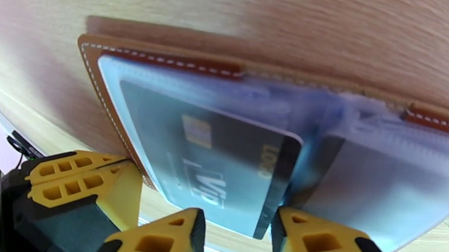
TCP correction for the dark credit card at <214, 155> (centimetres)	left 0.8 / up 3.1
camera range to the dark credit card at <214, 155> (centimetres)	7.8
